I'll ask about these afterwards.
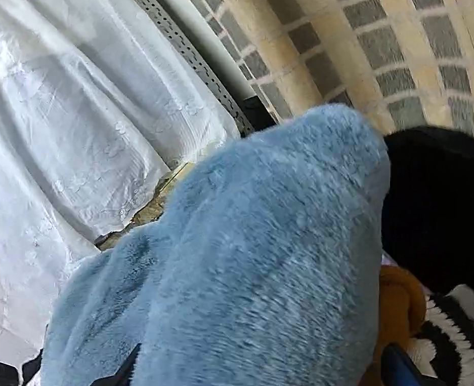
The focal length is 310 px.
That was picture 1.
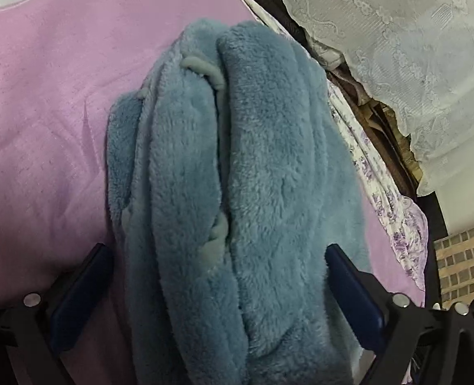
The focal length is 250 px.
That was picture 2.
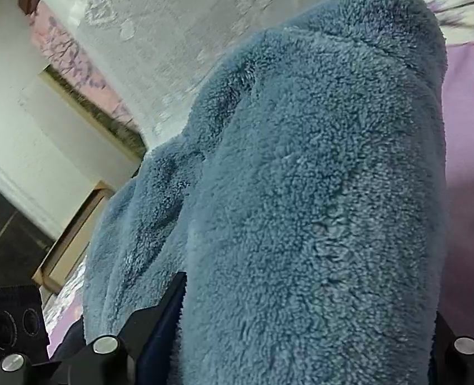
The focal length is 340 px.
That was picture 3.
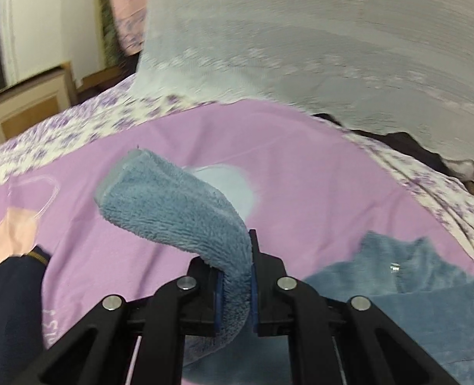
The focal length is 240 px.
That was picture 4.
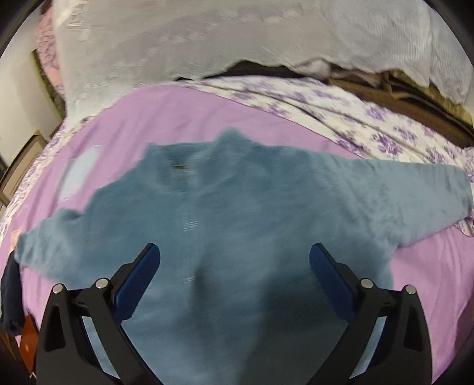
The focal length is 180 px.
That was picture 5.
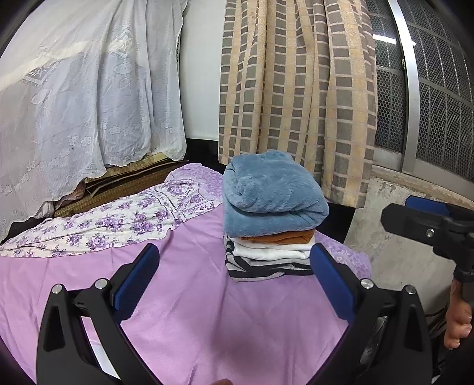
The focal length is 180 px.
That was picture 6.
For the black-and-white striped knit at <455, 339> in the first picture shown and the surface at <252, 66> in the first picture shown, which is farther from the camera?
The surface at <252, 66> in the first picture shown
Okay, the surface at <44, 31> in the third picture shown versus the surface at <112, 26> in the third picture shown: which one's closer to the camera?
The surface at <112, 26> in the third picture shown
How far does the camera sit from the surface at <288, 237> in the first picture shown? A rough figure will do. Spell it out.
Nine centimetres
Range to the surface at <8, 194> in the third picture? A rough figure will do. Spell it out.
One hundred fifty-six centimetres
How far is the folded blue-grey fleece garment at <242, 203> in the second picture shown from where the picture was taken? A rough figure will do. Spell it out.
Seven centimetres
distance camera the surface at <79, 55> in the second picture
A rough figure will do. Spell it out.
Eleven centimetres
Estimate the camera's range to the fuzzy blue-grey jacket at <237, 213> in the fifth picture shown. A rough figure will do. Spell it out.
Seventeen centimetres
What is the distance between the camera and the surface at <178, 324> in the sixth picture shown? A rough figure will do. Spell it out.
Twenty-four centimetres
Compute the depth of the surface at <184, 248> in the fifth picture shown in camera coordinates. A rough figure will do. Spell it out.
Sixteen centimetres
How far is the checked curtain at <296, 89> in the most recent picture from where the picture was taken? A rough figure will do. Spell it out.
Fifty-five centimetres
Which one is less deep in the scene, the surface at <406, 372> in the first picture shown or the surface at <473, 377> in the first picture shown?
The surface at <406, 372> in the first picture shown
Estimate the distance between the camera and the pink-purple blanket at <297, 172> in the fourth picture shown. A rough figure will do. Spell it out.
Forty-two centimetres
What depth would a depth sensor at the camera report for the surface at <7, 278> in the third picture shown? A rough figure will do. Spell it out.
One hundred fifty-six centimetres
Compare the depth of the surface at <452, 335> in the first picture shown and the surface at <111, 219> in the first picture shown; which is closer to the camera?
The surface at <452, 335> in the first picture shown
